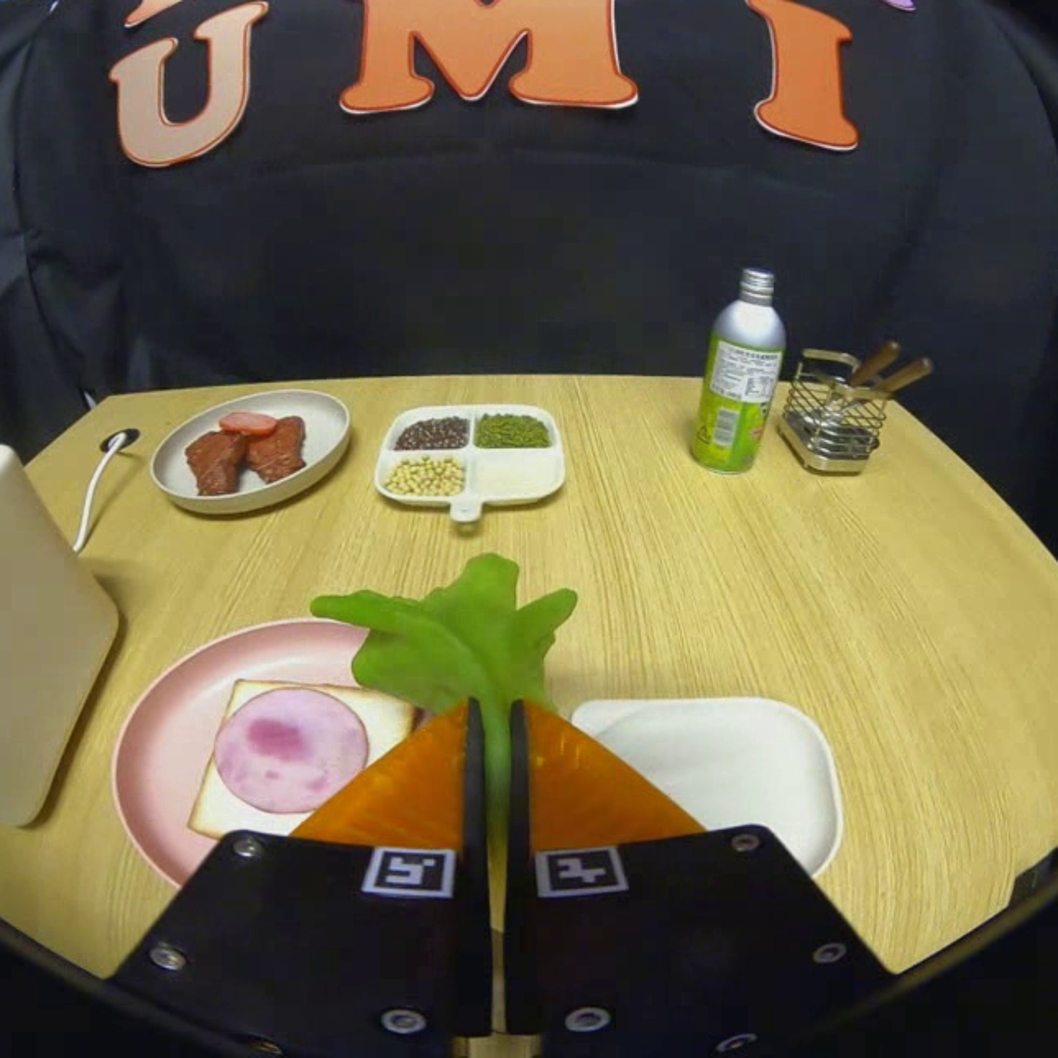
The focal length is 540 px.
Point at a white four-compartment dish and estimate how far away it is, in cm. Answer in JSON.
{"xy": [519, 478], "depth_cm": 44.9}
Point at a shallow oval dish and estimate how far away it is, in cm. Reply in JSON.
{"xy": [304, 419], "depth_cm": 55.5}
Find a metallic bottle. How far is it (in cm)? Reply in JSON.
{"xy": [741, 377], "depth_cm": 41.1}
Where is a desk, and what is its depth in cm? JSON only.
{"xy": [910, 616], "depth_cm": 29.9}
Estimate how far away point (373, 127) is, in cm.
53.1
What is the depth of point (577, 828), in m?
0.079
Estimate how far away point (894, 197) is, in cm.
49.4
